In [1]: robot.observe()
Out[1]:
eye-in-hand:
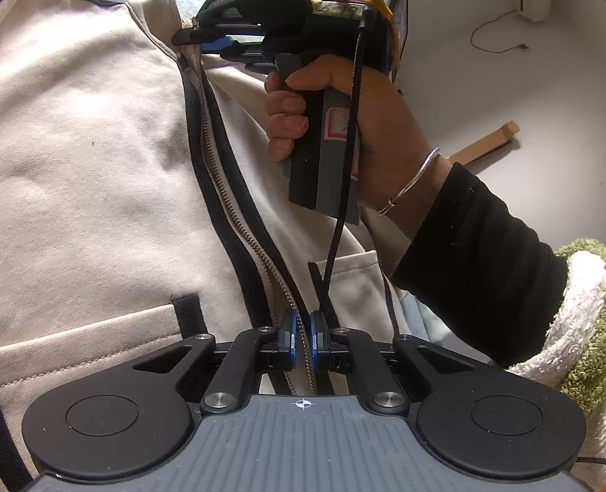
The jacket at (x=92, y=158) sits 10.8 cm from the camera.
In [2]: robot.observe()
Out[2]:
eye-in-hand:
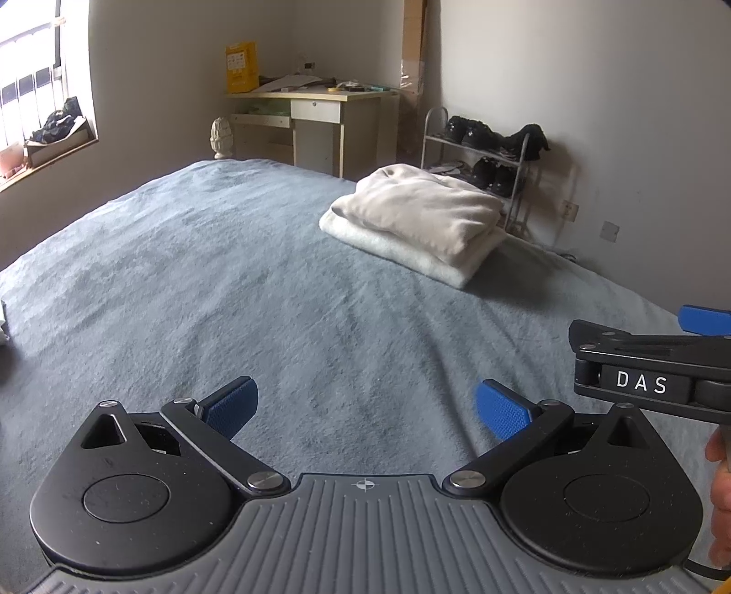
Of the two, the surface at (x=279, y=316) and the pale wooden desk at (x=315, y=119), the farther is the pale wooden desk at (x=315, y=119).
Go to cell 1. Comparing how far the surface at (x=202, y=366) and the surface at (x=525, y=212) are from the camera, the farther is the surface at (x=525, y=212).
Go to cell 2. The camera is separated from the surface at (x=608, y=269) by 134.3 cm.
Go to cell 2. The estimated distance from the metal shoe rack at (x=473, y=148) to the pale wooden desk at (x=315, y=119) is 67.2 cm.
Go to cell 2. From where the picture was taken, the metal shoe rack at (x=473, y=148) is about 125.3 cm away.
